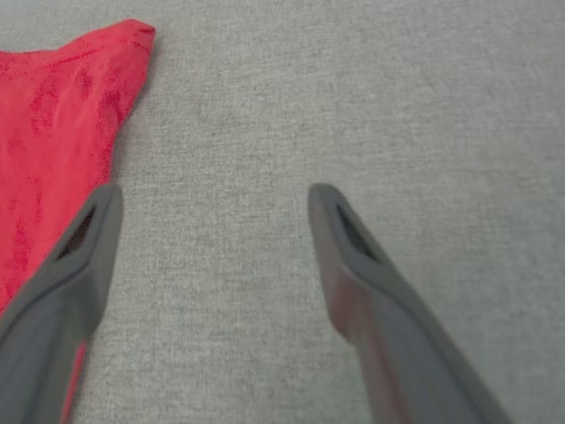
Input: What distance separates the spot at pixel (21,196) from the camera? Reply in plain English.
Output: The picture puts the spot at pixel (21,196) at a depth of 20.3 cm.
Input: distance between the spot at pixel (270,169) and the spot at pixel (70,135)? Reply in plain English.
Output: From the spot at pixel (270,169) to the spot at pixel (70,135) it is 9.9 cm.
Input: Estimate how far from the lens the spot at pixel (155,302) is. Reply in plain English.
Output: From the viewpoint of this photo, the spot at pixel (155,302) is 18.0 cm away.
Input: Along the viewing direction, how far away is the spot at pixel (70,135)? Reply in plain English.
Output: From where the picture was taken, the spot at pixel (70,135) is about 20.9 cm away.
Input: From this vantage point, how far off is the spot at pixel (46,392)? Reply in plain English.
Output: The distance between the lens and the spot at pixel (46,392) is 6.3 cm.
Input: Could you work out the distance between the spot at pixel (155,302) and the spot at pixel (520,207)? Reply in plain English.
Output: distance from the spot at pixel (155,302) to the spot at pixel (520,207) is roughly 14.1 cm
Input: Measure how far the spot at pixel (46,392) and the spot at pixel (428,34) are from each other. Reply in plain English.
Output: The distance from the spot at pixel (46,392) to the spot at pixel (428,34) is 21.3 cm.
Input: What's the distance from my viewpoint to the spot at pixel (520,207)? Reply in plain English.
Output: The range from the camera to the spot at pixel (520,207) is 18.5 cm.
